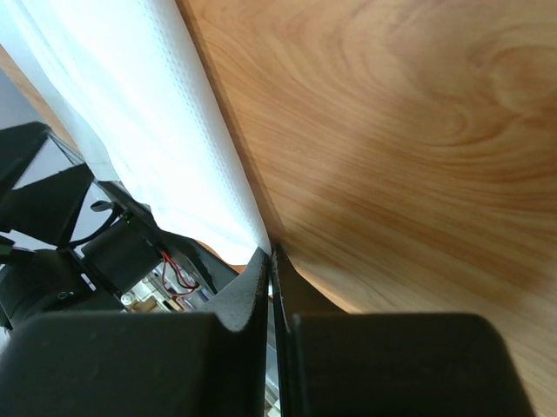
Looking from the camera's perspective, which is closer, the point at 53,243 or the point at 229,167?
the point at 229,167

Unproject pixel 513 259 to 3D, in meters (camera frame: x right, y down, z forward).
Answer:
(0.044, 0.010, 0.062)

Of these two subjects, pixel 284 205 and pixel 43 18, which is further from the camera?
pixel 43 18

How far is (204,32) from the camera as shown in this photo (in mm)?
83

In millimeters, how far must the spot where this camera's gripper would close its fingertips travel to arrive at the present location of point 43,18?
158

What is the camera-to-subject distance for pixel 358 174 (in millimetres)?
78

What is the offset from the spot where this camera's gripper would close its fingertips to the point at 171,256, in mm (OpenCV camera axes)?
(-107, 32, 202)

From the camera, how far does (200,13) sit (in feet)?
0.260

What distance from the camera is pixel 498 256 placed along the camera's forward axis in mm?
64

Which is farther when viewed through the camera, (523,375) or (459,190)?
(523,375)

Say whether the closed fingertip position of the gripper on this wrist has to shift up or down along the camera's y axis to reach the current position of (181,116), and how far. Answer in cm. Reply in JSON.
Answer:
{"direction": "up", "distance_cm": 5.1}

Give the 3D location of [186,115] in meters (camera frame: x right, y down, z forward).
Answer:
(-0.029, -0.031, 0.112)

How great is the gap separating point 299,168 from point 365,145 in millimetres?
27

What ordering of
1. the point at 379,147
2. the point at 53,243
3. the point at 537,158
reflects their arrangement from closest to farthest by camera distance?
the point at 537,158 → the point at 379,147 → the point at 53,243

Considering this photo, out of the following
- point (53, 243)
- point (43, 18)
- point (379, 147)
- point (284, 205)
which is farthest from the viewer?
point (53, 243)

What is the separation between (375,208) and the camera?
8.2cm

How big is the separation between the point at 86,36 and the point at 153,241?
0.745 feet

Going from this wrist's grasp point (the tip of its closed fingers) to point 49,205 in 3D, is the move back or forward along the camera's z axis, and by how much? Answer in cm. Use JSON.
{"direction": "forward", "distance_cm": 14.2}

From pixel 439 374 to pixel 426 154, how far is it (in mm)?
41

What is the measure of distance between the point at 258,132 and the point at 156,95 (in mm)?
50

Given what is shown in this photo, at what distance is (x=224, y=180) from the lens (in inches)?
4.81

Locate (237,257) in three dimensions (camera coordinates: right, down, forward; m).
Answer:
(-0.019, 0.025, 0.169)

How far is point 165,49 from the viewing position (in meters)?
0.097

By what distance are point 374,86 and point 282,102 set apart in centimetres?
2.6

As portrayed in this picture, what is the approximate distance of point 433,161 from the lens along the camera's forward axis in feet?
0.198

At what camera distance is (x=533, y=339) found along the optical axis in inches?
2.85

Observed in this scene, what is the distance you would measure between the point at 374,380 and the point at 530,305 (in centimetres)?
5.7
